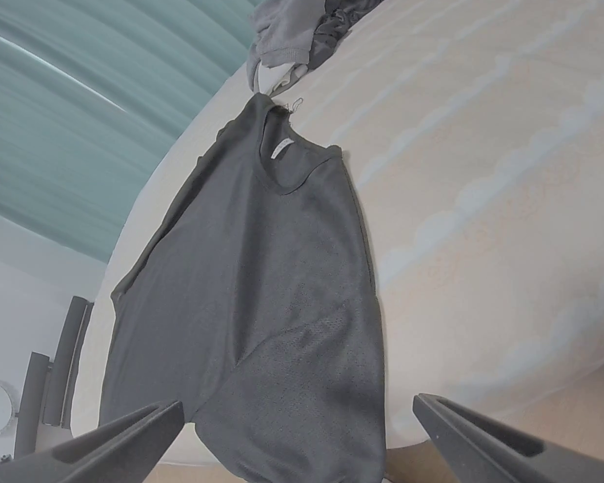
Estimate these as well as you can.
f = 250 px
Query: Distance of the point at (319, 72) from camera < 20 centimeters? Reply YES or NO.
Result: NO
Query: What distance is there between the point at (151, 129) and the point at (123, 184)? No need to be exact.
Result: around 0.55 meters
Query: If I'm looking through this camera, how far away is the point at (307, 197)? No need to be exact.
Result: around 0.21 meters
